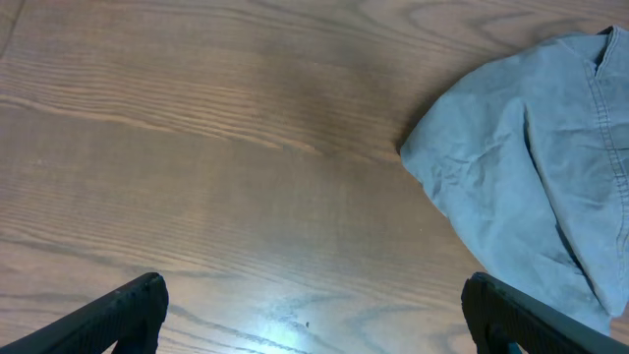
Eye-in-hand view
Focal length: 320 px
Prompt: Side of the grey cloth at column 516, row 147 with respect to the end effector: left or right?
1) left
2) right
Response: 2)

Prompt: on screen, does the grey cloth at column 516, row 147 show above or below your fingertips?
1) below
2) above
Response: 2)

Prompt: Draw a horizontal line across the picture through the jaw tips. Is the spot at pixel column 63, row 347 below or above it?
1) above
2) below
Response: 2)

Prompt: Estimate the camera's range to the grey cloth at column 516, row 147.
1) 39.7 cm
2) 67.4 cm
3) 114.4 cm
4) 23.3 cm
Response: 1)

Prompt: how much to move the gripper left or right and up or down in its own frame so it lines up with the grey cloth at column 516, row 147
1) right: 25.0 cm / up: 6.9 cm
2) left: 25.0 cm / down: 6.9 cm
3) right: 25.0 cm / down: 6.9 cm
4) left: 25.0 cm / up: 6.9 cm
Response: 3)

